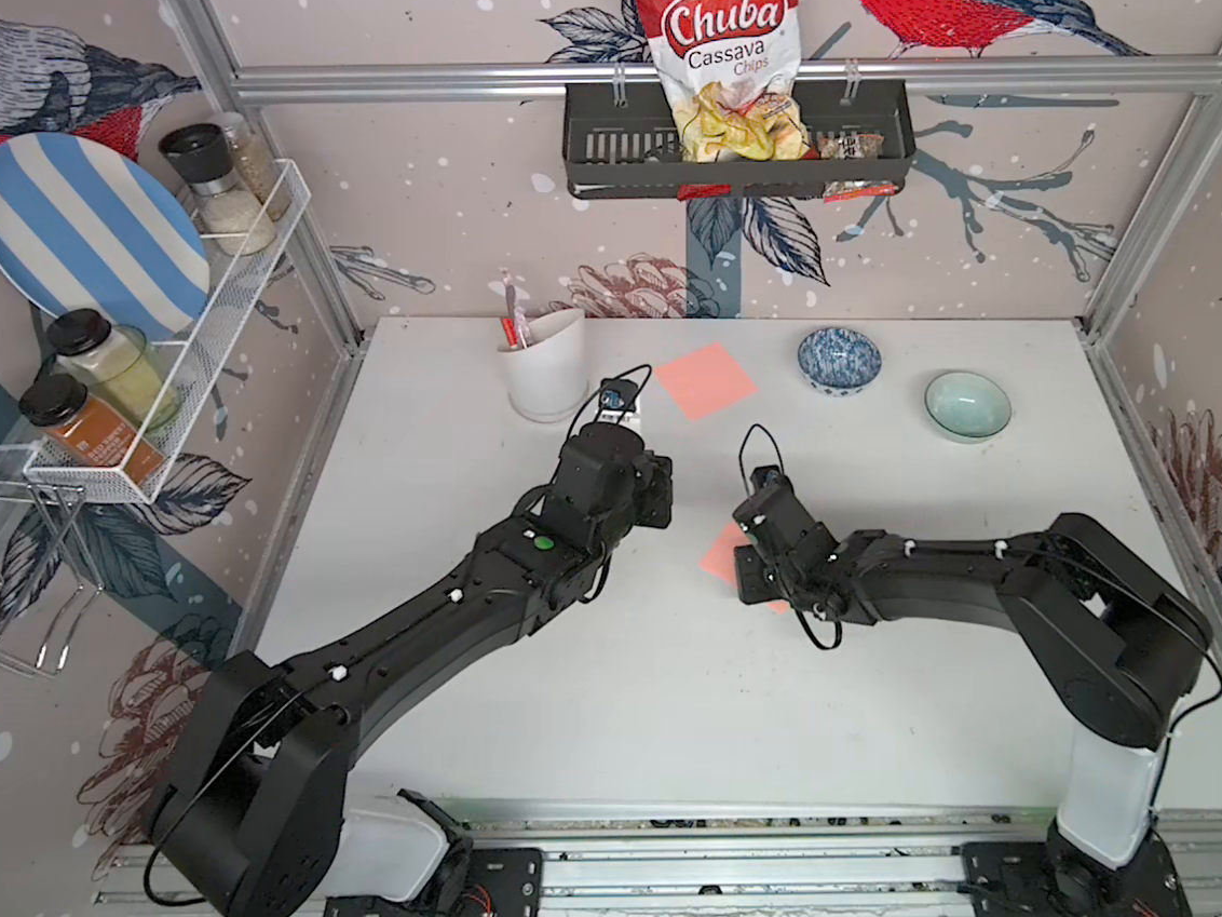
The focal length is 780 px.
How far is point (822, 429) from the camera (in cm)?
111.2
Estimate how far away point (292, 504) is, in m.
1.103
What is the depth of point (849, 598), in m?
0.696
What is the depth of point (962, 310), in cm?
126.6
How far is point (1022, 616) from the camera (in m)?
0.506
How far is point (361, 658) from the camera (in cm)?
47.8
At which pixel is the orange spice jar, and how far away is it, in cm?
(99, 433), 63.4 cm
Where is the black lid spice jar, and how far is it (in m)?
(238, 221), 0.849 m
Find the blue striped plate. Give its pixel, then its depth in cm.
(125, 251), 75.2 cm
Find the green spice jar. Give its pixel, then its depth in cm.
(114, 365), 65.6 cm
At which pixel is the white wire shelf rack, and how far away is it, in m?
(125, 441), 0.645 m
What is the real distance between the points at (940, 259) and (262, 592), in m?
1.074
